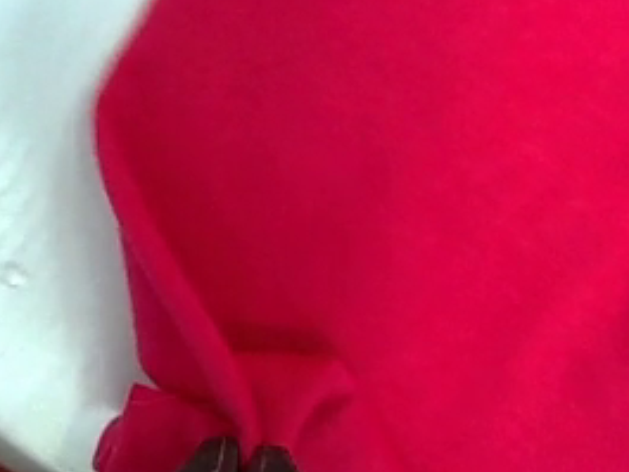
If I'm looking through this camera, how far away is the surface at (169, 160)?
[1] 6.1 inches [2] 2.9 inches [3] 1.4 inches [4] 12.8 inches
1
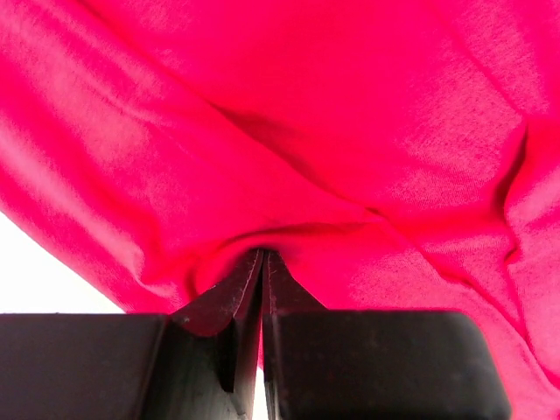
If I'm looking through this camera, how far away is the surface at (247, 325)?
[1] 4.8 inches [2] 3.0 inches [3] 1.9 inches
2
